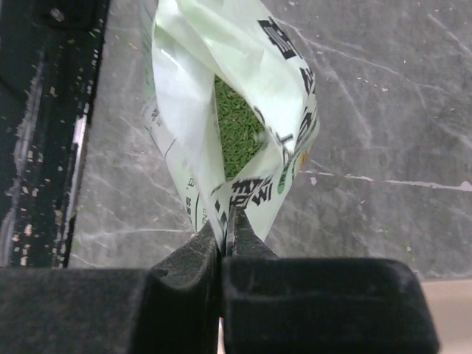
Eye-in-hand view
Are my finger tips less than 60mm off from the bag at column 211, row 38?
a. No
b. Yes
a. No
